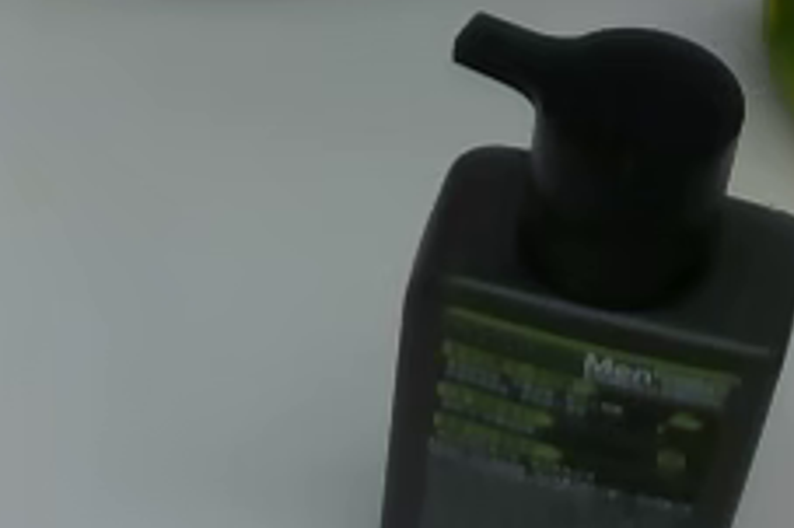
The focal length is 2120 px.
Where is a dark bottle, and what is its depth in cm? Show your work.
Position in the image: (603, 309)
Edge pixels: (406, 300), (777, 373)
Apparent span = √((777 − 406)² + (373 − 300)²) = 378 px
Real span ≈ 6.1 cm
Depth = focal length × real span ÷ apparent span = 2120 × 6.1 ÷ 378 = 34.2 cm
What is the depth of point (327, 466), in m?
0.444
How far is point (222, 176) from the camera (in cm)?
49.6
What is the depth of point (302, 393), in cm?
45.6
